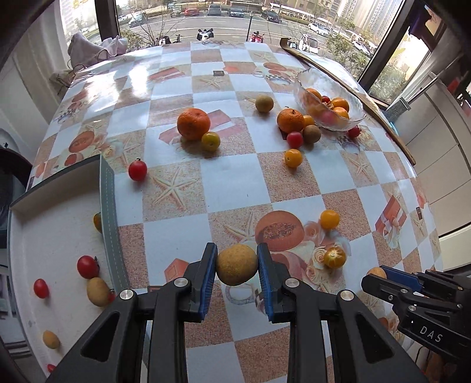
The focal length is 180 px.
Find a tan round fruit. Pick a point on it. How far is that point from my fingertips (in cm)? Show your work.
Where the fingertips would meet: at (236, 248), depth ≈ 13.1 cm
Tan round fruit: at (237, 268), depth ≈ 10.2 cm
Forward = object depth − fingertip depth = 10.2 − 13.1 = -2.9 cm
Right of the fingertips ≈ 0.0 cm
Down from the fingertips ≈ 0.5 cm
Total distance = √(forward² + right² + down²) = √((-2.9)² + 0.0² + 0.5²) = 2.9 cm
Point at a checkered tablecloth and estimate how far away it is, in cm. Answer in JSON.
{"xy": [235, 188], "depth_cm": 18.7}
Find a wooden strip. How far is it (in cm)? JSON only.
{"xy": [383, 118], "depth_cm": 30.6}
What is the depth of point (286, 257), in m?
0.167
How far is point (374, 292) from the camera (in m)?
0.115
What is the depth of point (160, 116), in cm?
21.4
